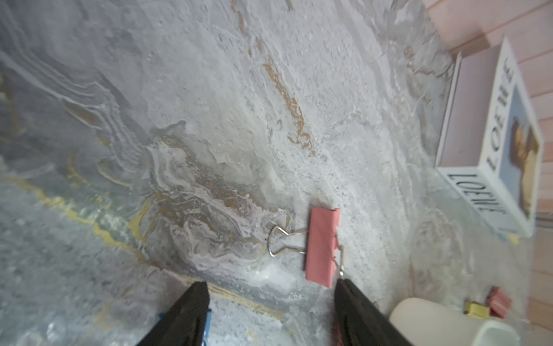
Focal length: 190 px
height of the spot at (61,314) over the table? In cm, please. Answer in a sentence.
Relative to the table, the height of the spot at (61,314) is 0.0 centimeters.
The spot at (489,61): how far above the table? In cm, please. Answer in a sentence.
Relative to the table, the height of the spot at (489,61) is 3.3 centimeters.
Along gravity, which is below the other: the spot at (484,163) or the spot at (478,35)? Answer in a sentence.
The one that's lower is the spot at (478,35).
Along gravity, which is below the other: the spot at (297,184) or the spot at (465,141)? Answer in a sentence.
Of the spot at (297,184) and the spot at (465,141), the spot at (297,184) is lower.
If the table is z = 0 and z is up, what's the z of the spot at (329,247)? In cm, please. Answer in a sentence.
The spot at (329,247) is 1.6 centimeters above the table.
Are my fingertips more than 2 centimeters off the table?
Yes.
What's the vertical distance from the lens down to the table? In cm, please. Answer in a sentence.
The lens's height over the table is 11.9 centimeters.
